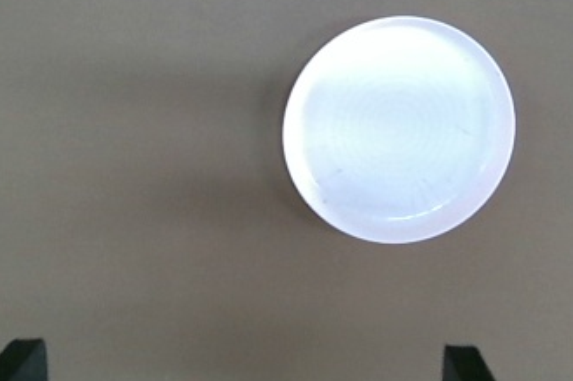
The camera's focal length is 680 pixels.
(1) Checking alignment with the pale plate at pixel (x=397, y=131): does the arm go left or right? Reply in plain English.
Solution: The side of the gripper that the pale plate at pixel (x=397, y=131) is on is the right.
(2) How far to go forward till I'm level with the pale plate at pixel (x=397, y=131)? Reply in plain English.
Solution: To be level with the pale plate at pixel (x=397, y=131), the gripper must still advance 0.387 m.
